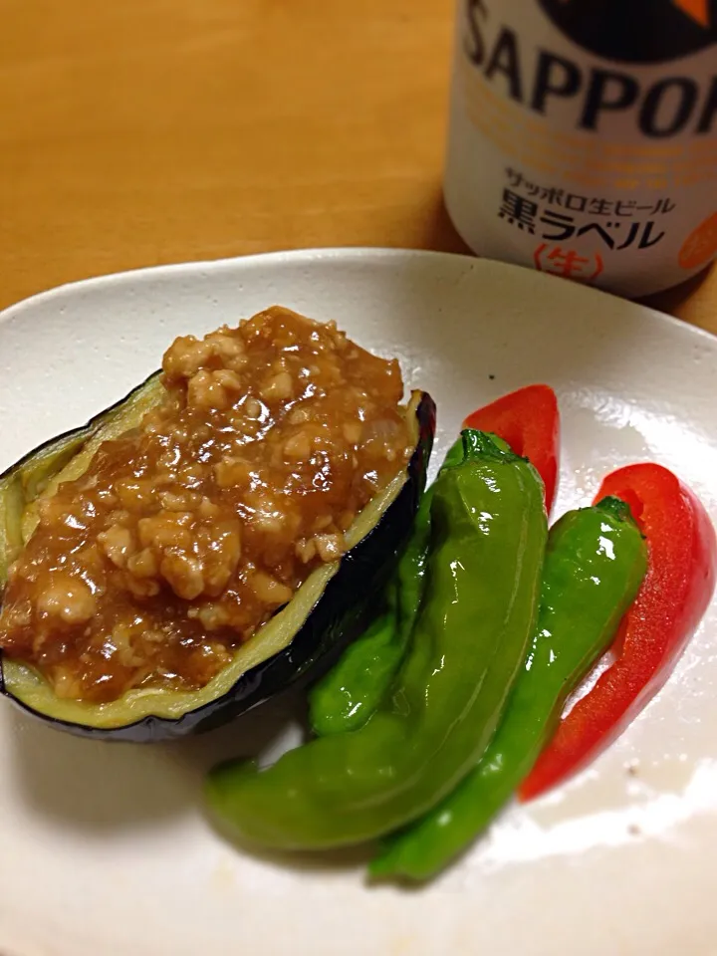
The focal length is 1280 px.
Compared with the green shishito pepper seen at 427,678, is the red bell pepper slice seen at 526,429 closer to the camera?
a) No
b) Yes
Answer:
a
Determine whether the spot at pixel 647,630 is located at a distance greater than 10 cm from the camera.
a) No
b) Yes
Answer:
b
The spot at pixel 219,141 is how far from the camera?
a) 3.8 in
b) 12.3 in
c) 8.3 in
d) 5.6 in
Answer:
b
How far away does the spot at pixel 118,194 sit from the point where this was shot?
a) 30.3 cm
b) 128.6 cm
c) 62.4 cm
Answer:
a
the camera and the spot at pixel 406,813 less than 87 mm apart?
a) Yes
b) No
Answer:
b
